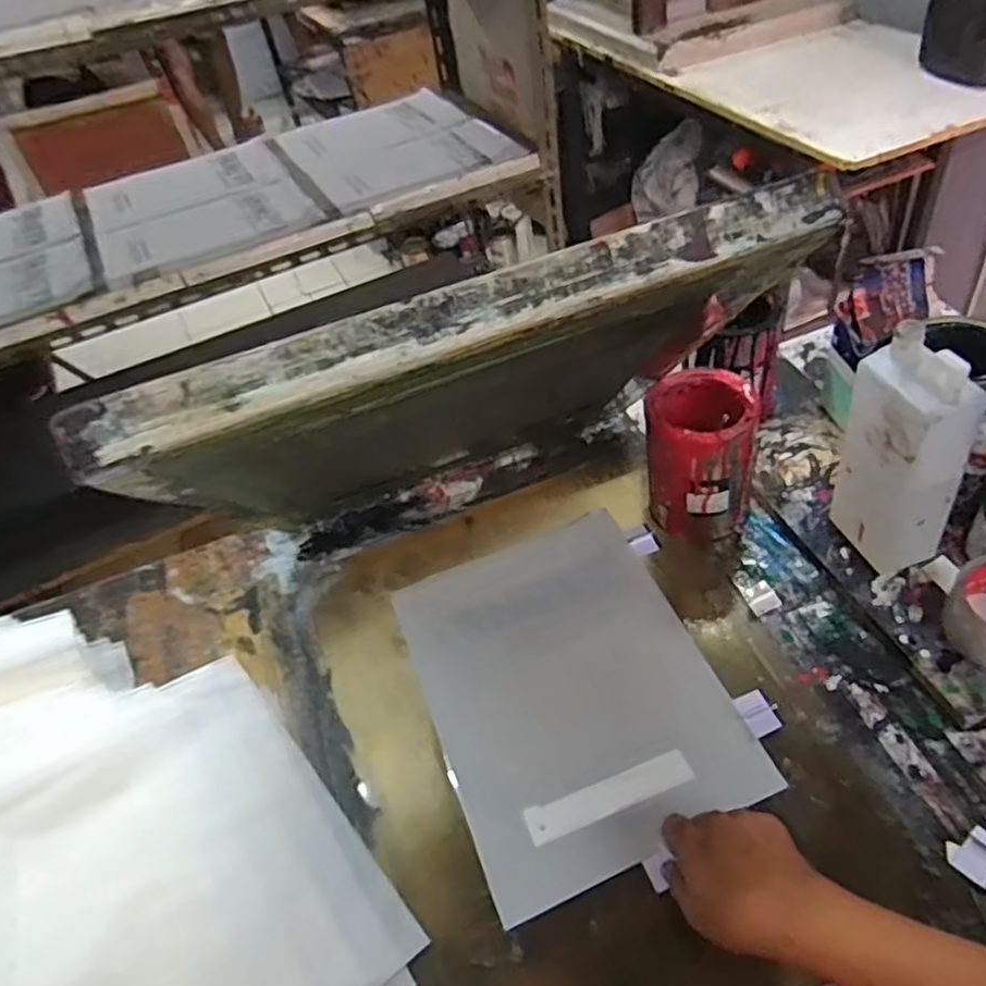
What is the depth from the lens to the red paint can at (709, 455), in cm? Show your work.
Edges: (701, 369), (701, 542)
Physical size parallel to the image plane ≈ 17.9 cm
Apparent size = 542 - 369 = 173 px
Focal length ≈ 740 px
Distance from the camera = focal length × physical size / apparent size = 740 × 17.9 / 173 = 76.6 cm
